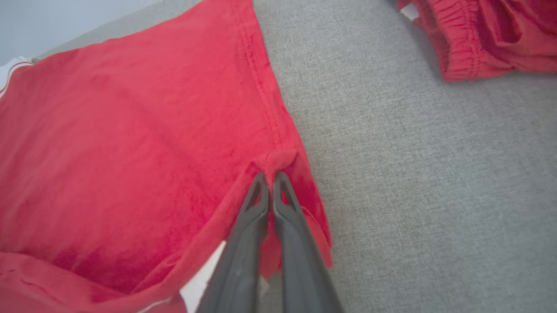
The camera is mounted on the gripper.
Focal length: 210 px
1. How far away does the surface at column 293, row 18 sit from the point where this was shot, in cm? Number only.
19.5
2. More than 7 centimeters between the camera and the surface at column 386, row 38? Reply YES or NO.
YES.
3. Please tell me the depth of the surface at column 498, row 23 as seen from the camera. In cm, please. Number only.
11.3
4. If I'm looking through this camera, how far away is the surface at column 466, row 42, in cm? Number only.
12.2
